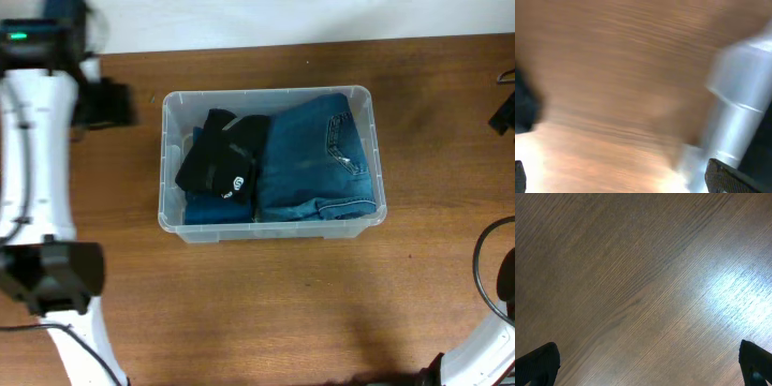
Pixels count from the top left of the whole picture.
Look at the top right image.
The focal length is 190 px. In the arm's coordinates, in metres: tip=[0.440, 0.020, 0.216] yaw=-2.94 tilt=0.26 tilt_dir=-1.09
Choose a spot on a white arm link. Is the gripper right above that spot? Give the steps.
White arm link: at (740, 115)
Where the gripper would land: (626, 96)
Gap right in the picture: about 0.191 m
Gap up in the picture: about -0.028 m
Picture right, in the arm's axes = (cos(yaw), sin(yaw)) = (cos(-2.94), sin(-2.94)) = (-0.980, -0.200)
Picture up, in the arm's axes = (-sin(yaw), cos(yaw)) = (0.200, -0.980)
Move = gap right * picture right + gap up * picture up = 0.191 * (-0.980, -0.200) + (-0.028) * (0.200, -0.980) = (-0.193, -0.011) m
New position = tip + move = (0.440, 0.020) + (-0.193, -0.011) = (0.247, 0.009) m
Distance to move = sqrt((-0.193)^2 + (-0.011)^2) = 0.193 m
Lined up (within 0.02 m)? 0.193 >= 0.02, so no
